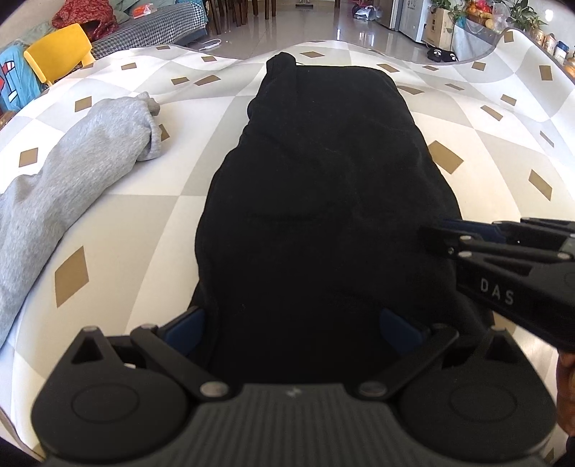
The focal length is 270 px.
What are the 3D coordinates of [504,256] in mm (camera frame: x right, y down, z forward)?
(103, 4, 101)

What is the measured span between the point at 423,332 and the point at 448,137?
292 mm

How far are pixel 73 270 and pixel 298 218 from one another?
0.201 meters

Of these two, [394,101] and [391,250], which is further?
[394,101]

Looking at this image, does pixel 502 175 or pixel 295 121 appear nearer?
pixel 295 121

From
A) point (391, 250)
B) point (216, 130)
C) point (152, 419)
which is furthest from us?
point (216, 130)

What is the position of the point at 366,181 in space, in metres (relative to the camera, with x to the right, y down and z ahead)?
(0.055, -0.049, 0.193)

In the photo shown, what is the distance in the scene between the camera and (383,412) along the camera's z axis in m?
0.049

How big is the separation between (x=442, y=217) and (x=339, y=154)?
3.73 inches

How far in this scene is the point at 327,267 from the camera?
16.1 centimetres

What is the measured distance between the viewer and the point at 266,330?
5.62 inches

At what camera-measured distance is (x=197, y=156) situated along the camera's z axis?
25.2cm

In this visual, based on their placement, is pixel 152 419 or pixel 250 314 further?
pixel 250 314

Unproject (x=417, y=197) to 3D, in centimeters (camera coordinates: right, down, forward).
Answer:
(9.7, -3.9, 19.1)

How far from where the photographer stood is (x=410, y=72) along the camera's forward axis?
1.673 feet

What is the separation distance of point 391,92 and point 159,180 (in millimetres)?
278

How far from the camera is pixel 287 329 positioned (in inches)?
5.67

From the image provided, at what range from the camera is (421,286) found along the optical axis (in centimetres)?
15.4

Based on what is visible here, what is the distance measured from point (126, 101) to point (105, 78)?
423mm

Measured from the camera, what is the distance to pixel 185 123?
0.955ft

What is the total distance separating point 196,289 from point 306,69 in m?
0.242

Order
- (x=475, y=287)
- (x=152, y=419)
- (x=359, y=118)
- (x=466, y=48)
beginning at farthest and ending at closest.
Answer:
(x=466, y=48) → (x=359, y=118) → (x=475, y=287) → (x=152, y=419)

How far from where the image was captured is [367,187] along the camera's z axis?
7.52 inches
